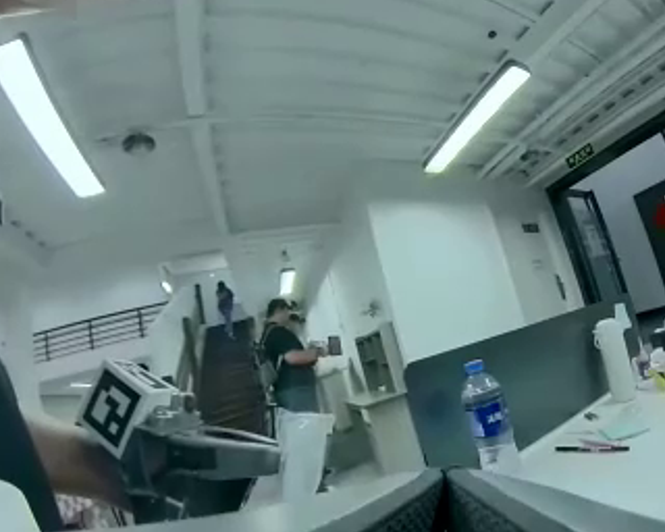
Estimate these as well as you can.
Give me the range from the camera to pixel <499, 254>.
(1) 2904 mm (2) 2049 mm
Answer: 1
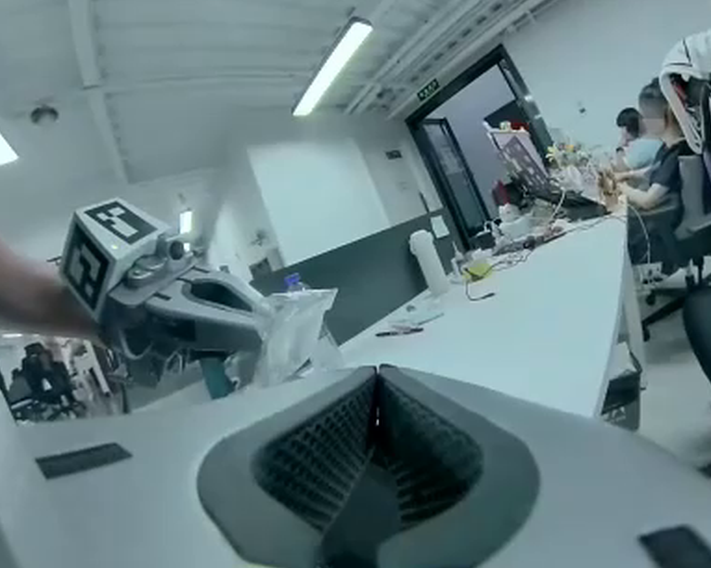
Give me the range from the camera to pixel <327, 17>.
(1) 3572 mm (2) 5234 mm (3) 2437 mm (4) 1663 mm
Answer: 4
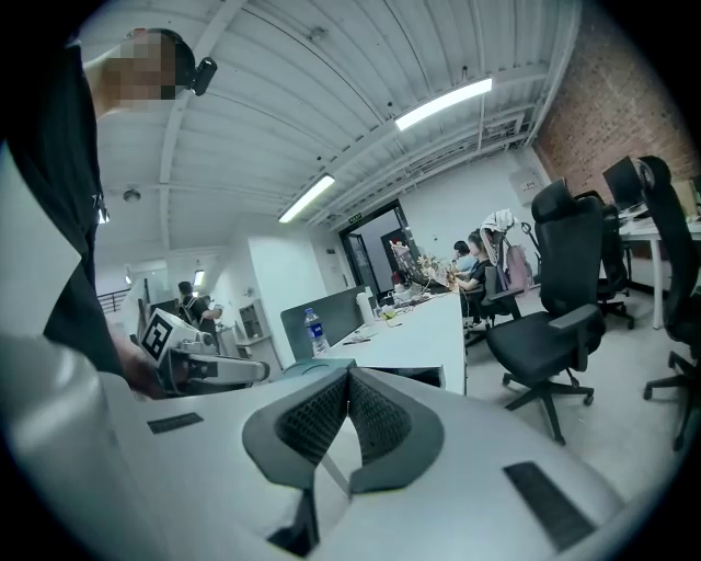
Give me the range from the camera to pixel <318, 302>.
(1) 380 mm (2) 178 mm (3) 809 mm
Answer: 3
